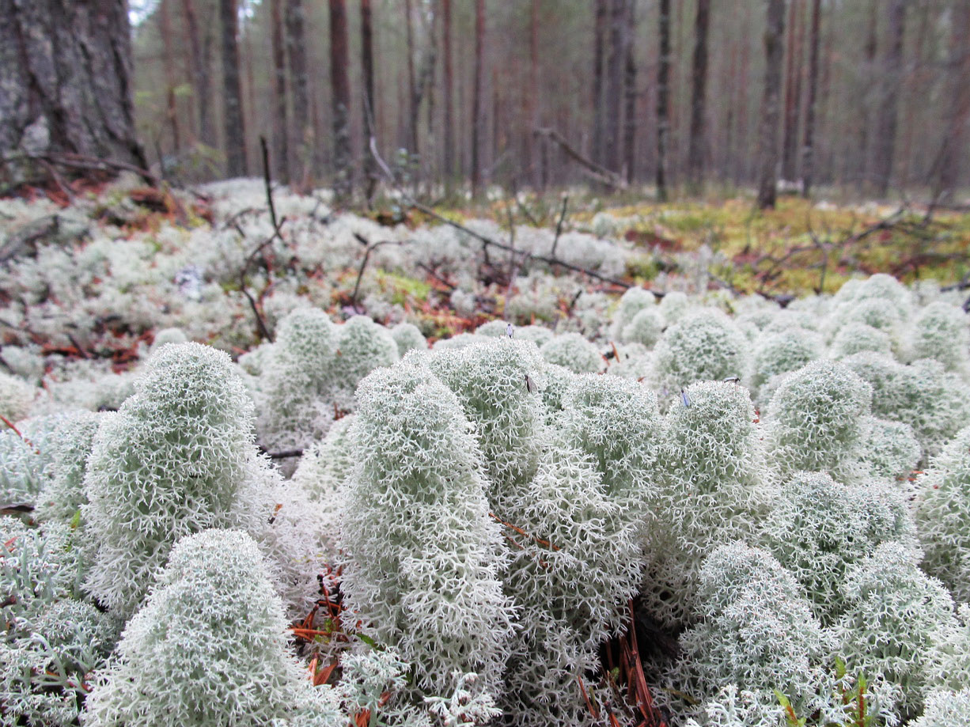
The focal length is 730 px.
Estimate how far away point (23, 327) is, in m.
0.62
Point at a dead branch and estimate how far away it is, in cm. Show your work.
Location: (514, 249)
Opposite edges: (410, 202), (629, 287)
Size in pixels = sqrt((629 - 410)^2 + (287 - 202)^2) = 235 px
True size: about 23.4 cm
Distance = focal length * true size / size in pixels = 730 * 23.4 / 235 = 72.7 cm
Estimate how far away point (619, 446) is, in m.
0.34
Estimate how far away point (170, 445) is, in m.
0.32
